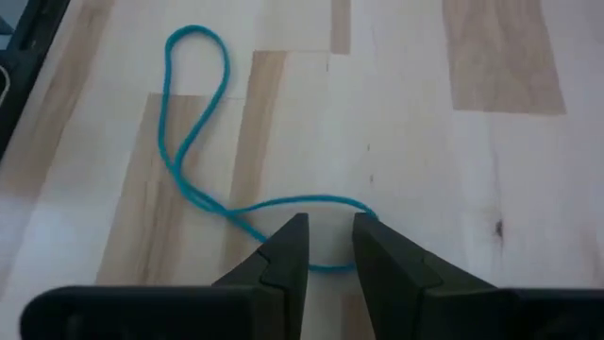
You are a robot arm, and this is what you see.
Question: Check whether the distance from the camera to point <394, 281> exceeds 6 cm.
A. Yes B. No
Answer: A

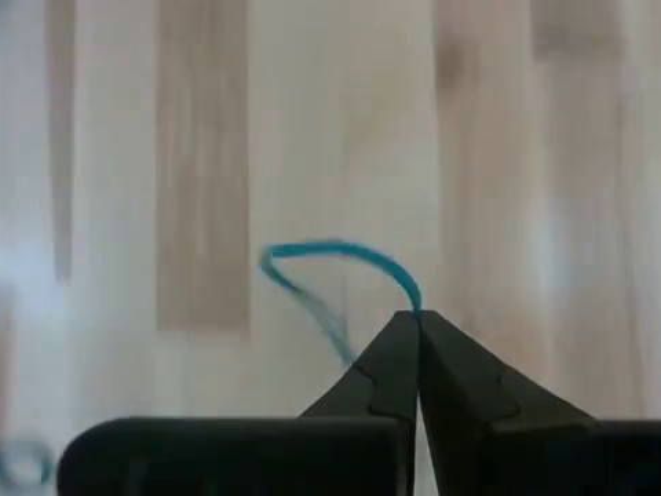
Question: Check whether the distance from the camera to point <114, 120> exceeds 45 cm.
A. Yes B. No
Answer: B

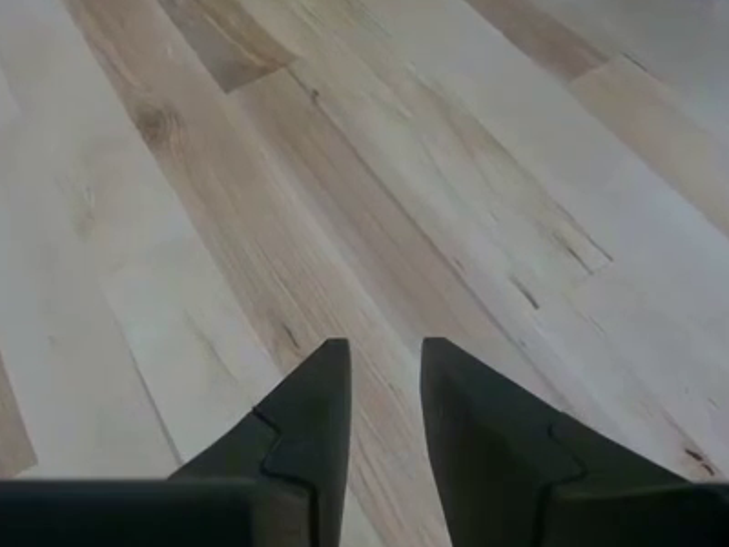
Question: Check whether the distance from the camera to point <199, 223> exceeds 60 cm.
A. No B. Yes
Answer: A

